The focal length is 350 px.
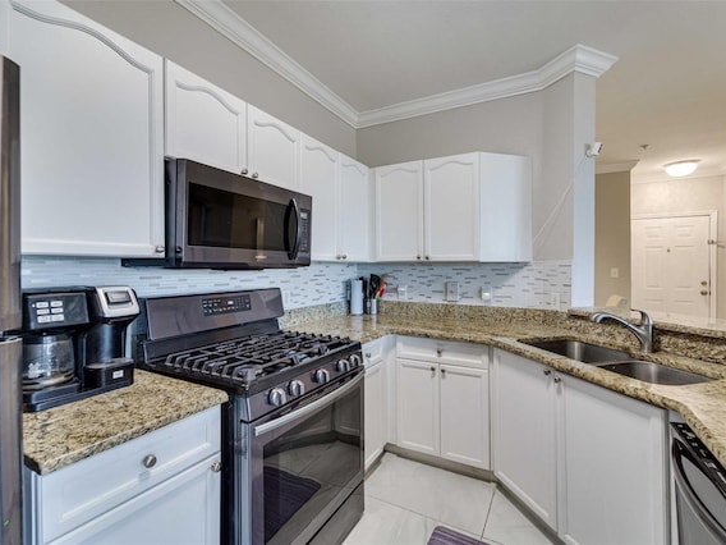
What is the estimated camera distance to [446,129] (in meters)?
2.82

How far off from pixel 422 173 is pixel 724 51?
2060 millimetres

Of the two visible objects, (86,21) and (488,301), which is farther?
(488,301)

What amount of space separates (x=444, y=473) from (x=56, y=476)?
1961mm

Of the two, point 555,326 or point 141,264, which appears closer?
point 141,264

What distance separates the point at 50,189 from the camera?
1086 millimetres

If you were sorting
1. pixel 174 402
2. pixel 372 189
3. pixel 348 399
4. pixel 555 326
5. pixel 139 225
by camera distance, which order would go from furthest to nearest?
pixel 372 189, pixel 555 326, pixel 348 399, pixel 139 225, pixel 174 402

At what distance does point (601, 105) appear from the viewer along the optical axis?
9.60 feet

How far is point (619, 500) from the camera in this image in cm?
123

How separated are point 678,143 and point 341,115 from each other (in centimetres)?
386

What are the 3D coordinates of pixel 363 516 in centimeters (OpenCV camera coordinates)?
(1, 126, 182)

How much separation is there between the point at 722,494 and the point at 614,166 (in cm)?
500

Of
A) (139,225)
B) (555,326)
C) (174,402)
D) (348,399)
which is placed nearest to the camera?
(174,402)

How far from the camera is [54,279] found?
1312 mm

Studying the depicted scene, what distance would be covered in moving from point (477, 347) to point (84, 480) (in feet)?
5.84

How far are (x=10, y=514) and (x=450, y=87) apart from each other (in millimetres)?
3004

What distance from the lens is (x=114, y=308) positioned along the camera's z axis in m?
1.18

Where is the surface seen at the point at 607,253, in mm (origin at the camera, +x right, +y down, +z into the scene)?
(3379, -256, 4675)

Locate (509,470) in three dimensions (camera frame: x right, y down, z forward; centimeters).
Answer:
(80, 108, 188)

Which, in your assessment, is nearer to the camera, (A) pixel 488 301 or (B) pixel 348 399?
(B) pixel 348 399

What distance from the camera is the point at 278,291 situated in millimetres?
2149

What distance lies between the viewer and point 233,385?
118 cm

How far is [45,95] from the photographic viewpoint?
3.53ft
